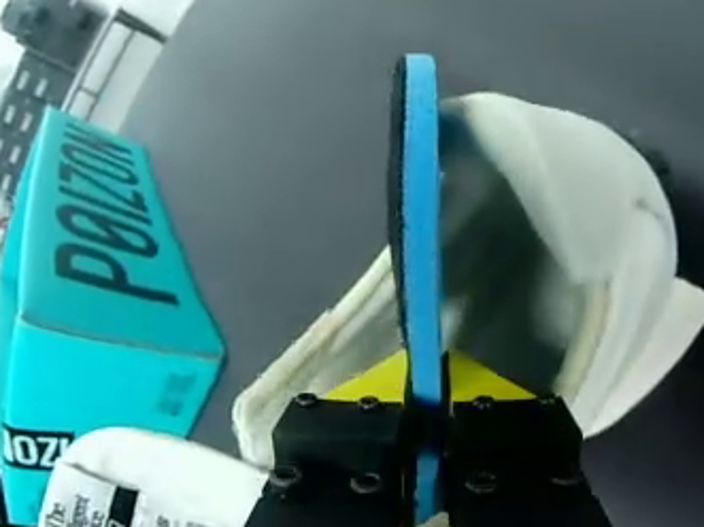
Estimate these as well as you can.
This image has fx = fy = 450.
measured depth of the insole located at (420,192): 9.0 centimetres
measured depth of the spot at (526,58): 20.4 centimetres
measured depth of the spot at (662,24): 15.4 centimetres
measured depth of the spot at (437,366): 10.2 centimetres
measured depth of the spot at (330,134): 29.6 centimetres
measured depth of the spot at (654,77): 15.6 centimetres
